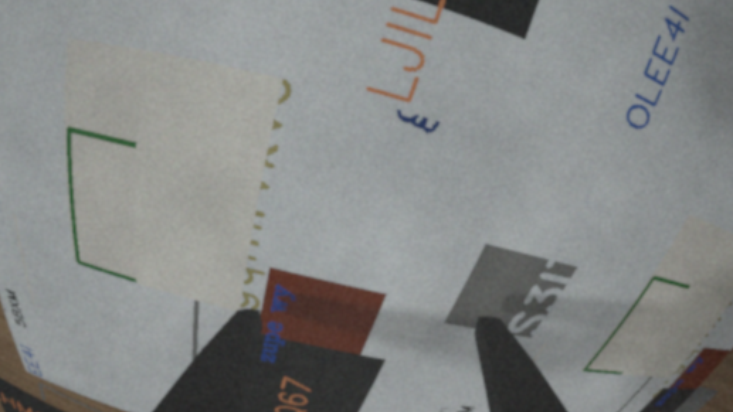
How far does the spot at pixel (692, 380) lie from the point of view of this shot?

14.3 centimeters

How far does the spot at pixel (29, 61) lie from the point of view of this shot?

7.9 centimeters

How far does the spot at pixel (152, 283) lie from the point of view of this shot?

11.1 centimeters

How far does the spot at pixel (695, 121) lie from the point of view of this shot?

8.8 centimeters

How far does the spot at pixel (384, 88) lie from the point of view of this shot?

8.7 centimeters

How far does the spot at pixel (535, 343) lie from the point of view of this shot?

12.3 centimeters

